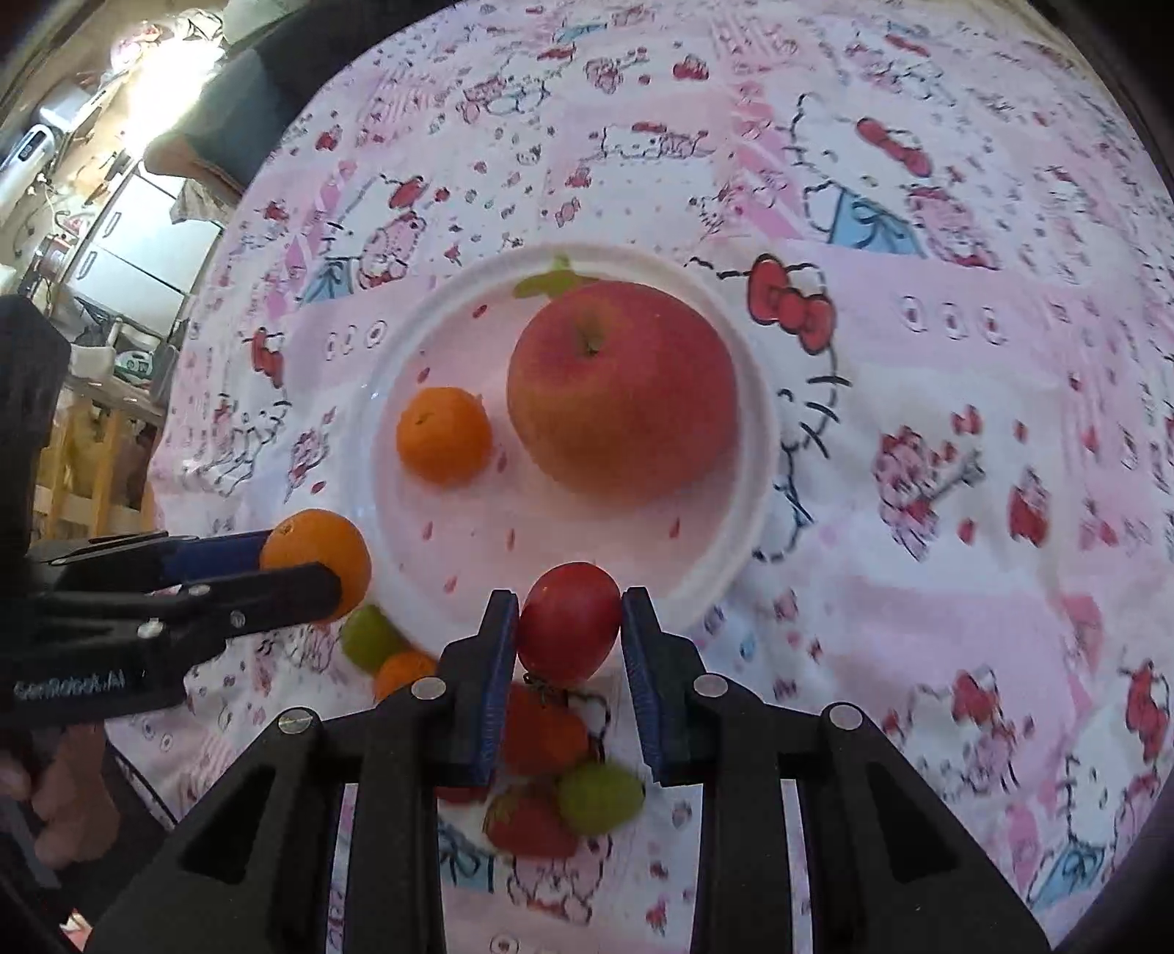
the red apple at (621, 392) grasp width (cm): 7.5
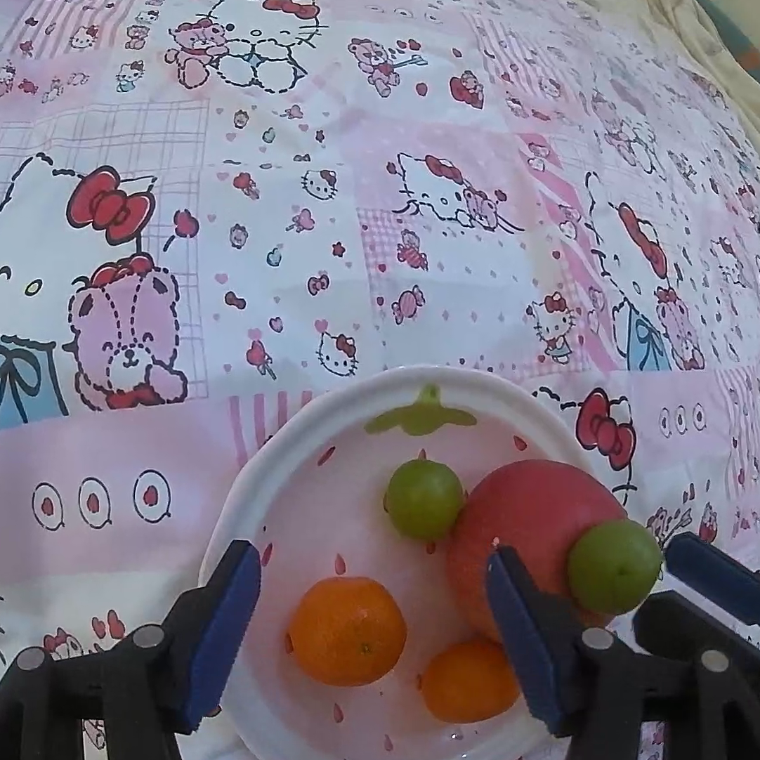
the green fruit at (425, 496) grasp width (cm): 3.0
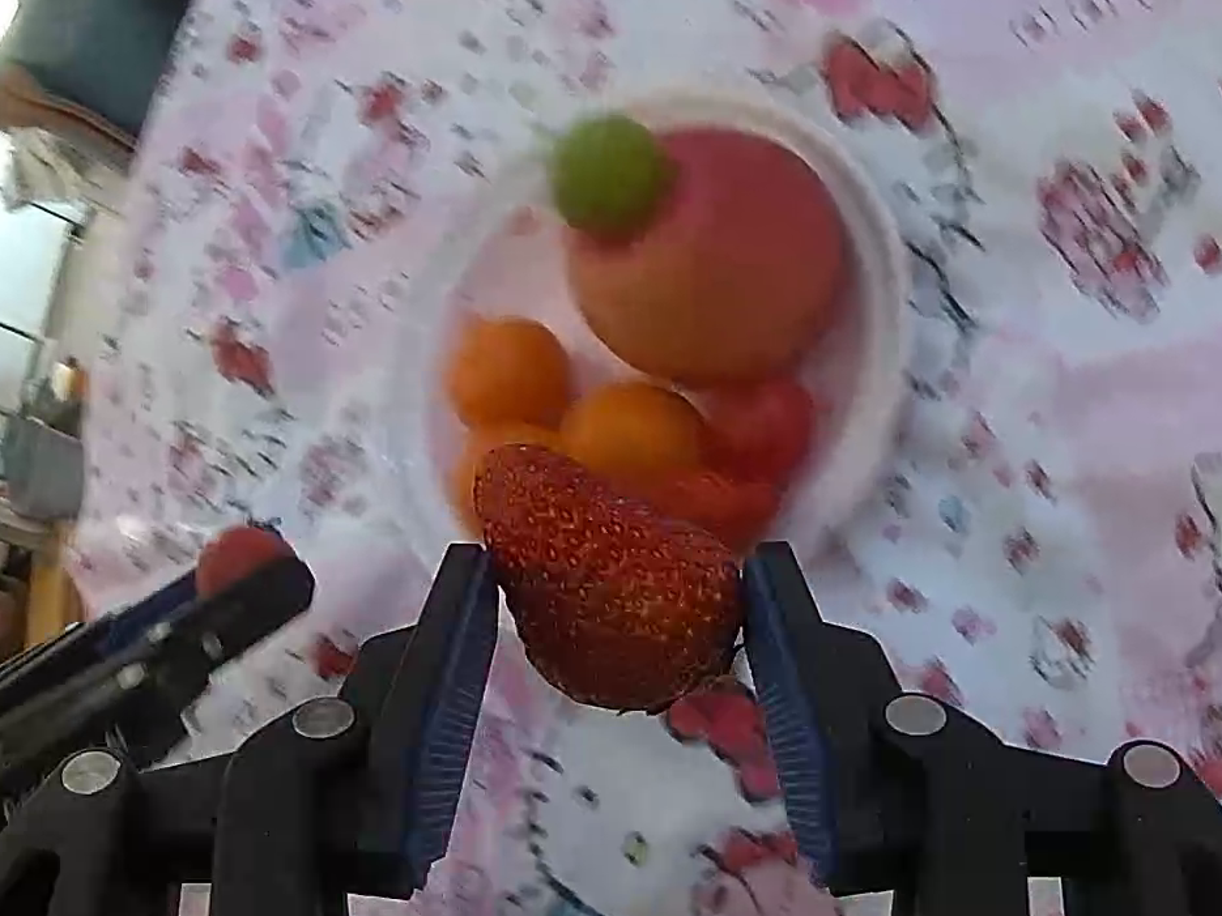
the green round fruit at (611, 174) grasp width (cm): 3.1
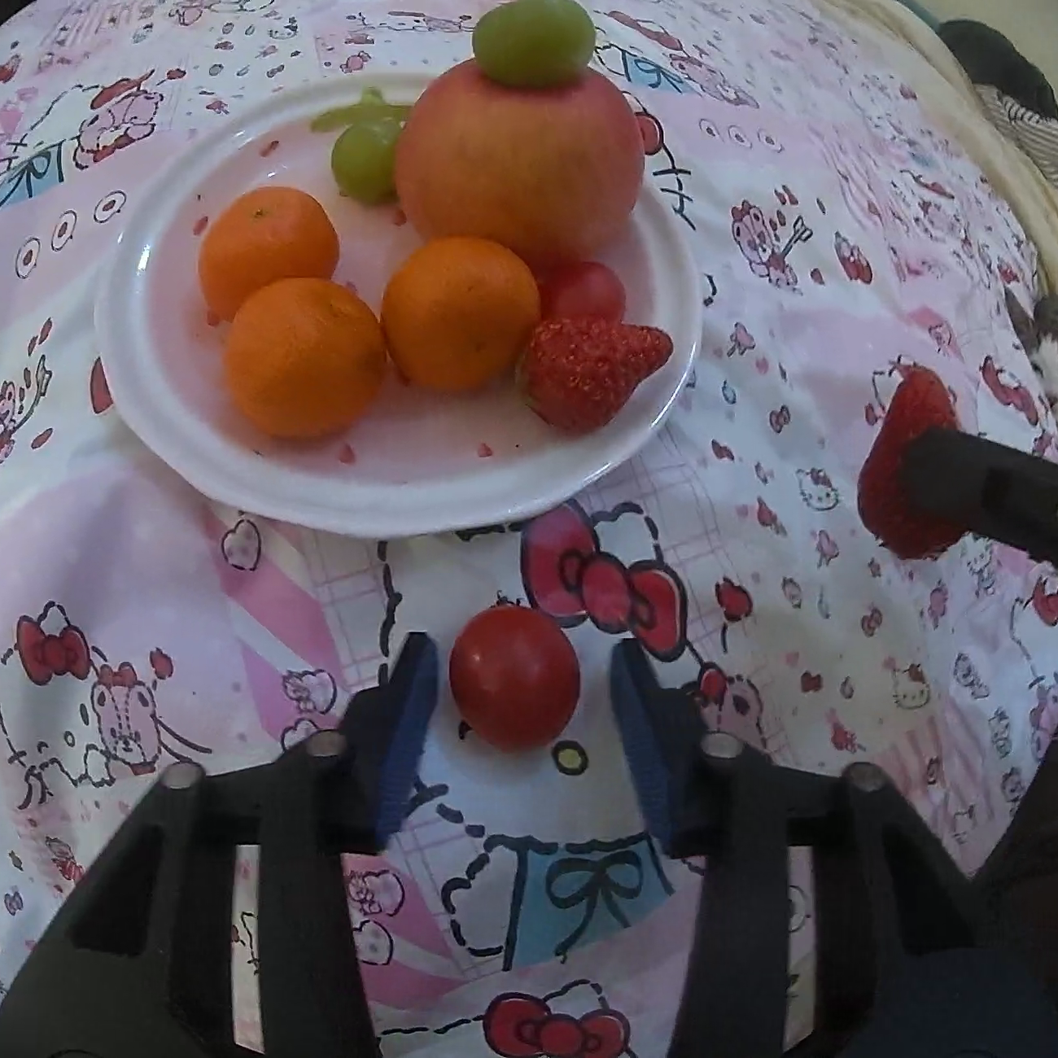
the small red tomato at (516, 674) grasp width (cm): 2.9
